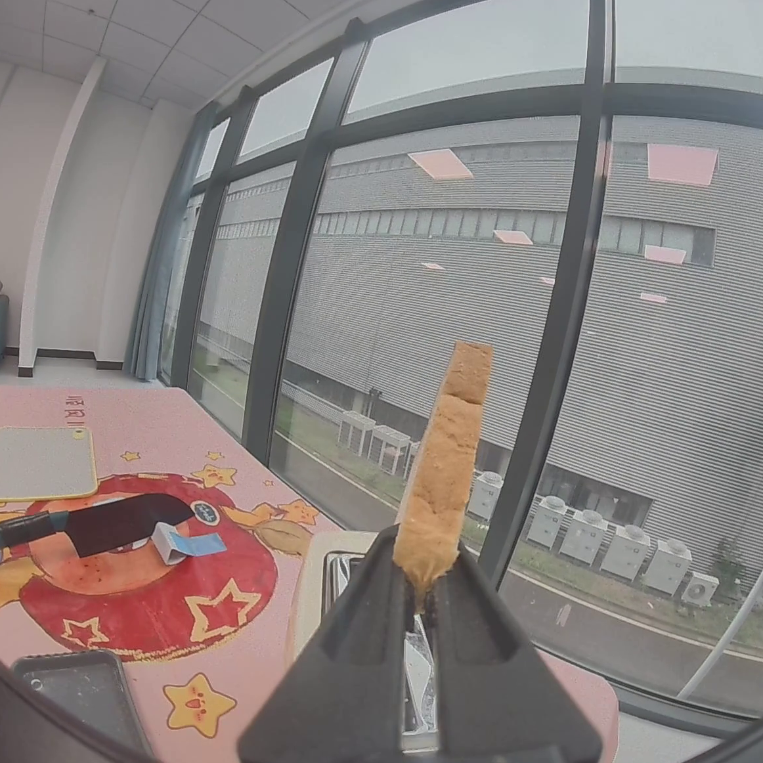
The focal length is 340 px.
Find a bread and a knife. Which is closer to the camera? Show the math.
Bread: pixel (433, 505), depth ~ 7.4 cm
Knife: pixel (136, 523), depth ~ 31.1 cm
Depths: 7.4 < 31.1
Closer: bread
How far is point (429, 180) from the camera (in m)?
1.366
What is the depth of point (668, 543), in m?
0.784
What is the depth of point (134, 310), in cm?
284.1
